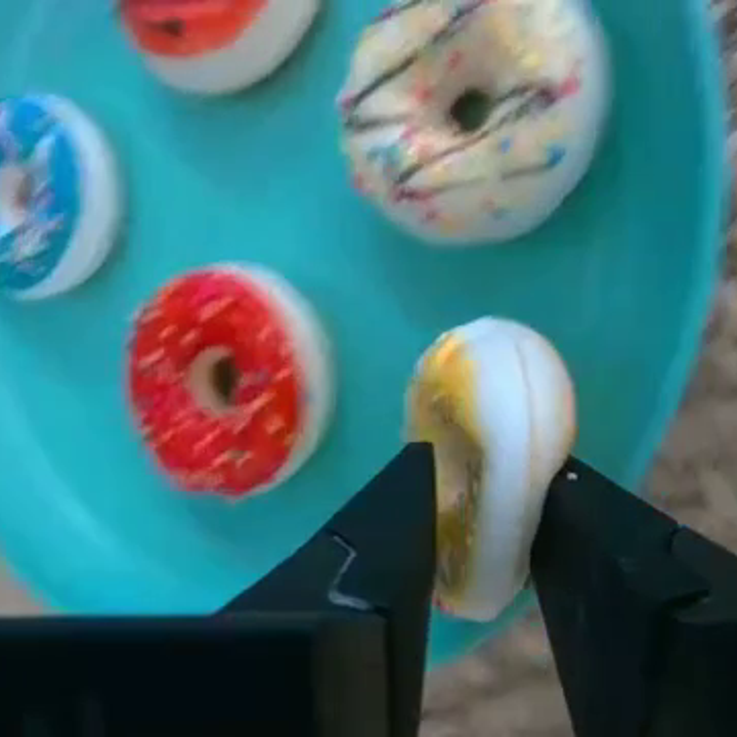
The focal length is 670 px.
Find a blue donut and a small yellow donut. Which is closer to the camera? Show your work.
Blue donut: pixel (23, 191), depth ≈ 15.9 cm
Small yellow donut: pixel (486, 443), depth ≈ 9.3 cm
Depths: 9.3 < 15.9
Closer to the camera: small yellow donut
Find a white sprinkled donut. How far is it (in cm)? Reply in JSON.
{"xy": [473, 113], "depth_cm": 11.8}
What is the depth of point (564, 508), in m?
0.087
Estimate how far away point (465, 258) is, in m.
0.138
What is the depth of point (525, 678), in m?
0.143
